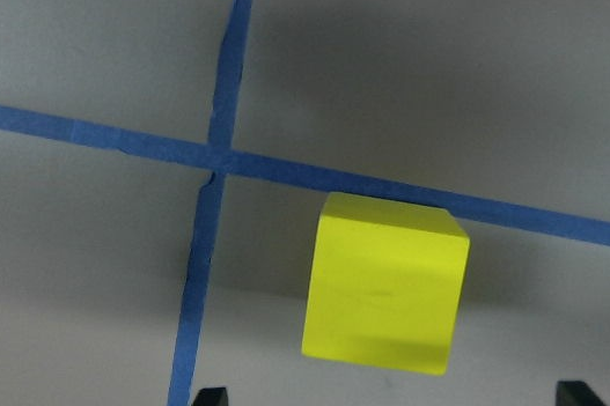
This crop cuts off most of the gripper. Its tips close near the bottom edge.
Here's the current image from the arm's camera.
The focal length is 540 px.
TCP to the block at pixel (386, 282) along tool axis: 0.8 cm
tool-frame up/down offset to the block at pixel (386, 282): 3.3 cm up
